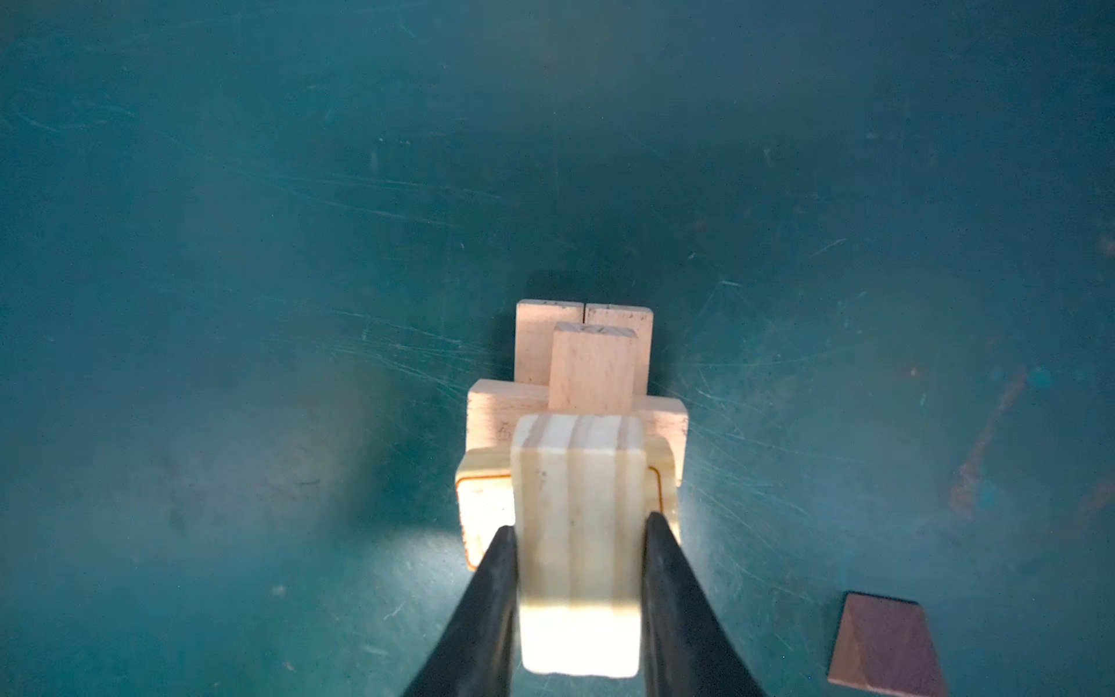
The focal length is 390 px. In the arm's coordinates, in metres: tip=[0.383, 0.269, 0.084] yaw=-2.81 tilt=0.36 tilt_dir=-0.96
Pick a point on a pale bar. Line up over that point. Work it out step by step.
Pale bar: at (576, 471)
Where the gripper would land: (555, 543)
Offset right in the picture ≈ 0.006 m
Offset up in the picture ≈ 0.023 m
Picture right, in the arm's axes = (cos(yaw), sin(yaw)) = (cos(-2.81), sin(-2.81)) = (-0.946, -0.326)
Picture up, in the arm's axes = (-sin(yaw), cos(yaw)) = (0.326, -0.946)
Move = offset right × picture right + offset up × picture up = 0.006 × (-0.946, -0.326) + 0.023 × (0.326, -0.946) = (0.002, -0.024) m
Goal = tip + move = (0.383, 0.269) + (0.002, -0.024) = (0.385, 0.245) m
Length of the move = √(0.002² + (-0.024)²) = 0.024 m
Already lined up (within 0.02 m)? 0.024 ≥ 0.02, so no
